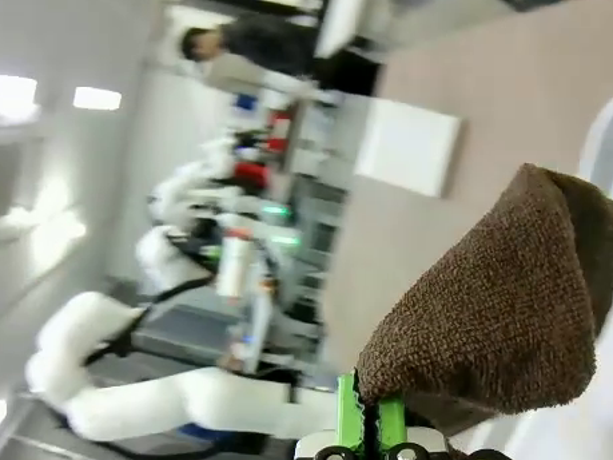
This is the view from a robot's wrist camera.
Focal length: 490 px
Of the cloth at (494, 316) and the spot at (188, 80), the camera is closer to the cloth at (494, 316).
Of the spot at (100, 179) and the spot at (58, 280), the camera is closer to the spot at (58, 280).
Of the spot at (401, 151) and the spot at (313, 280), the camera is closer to the spot at (401, 151).
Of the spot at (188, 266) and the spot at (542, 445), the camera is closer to the spot at (542, 445).
